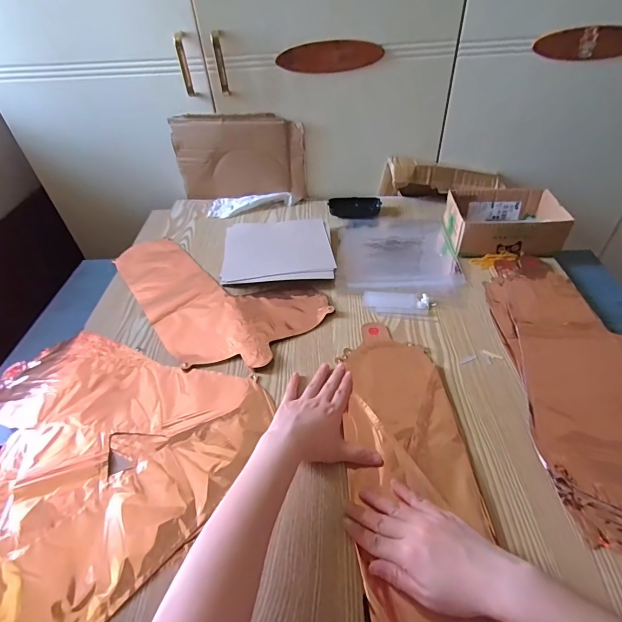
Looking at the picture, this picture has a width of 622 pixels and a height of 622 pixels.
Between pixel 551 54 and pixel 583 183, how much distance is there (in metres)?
0.391

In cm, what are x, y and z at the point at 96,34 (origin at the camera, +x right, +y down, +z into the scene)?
(-50.0, -64.2, 88.2)

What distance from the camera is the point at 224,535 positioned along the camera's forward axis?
307mm

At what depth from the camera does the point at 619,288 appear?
24.89 inches

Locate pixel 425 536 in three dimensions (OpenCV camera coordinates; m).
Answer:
(0.103, 0.203, 0.340)

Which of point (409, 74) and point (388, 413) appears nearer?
point (388, 413)

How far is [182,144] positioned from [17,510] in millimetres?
707

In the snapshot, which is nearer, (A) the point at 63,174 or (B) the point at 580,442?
(B) the point at 580,442

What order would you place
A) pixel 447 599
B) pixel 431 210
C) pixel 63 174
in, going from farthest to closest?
pixel 63 174
pixel 431 210
pixel 447 599

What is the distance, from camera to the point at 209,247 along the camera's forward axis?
2.532 ft

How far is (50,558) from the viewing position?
0.379 meters

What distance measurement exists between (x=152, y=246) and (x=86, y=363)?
0.304m

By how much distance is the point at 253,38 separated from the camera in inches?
27.16

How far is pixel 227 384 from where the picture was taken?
52.2 cm

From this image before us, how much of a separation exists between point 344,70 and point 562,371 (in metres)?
0.637

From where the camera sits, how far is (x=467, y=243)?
2.204 feet

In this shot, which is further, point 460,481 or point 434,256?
point 434,256

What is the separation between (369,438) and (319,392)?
83mm

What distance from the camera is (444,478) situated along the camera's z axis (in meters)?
0.413

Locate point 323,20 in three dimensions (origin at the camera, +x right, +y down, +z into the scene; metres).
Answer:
(0.022, -0.529, 0.689)

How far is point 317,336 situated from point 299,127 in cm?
47.2

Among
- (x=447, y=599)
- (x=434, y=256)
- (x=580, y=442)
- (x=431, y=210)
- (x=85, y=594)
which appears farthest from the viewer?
(x=431, y=210)

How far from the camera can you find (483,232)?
2.139ft
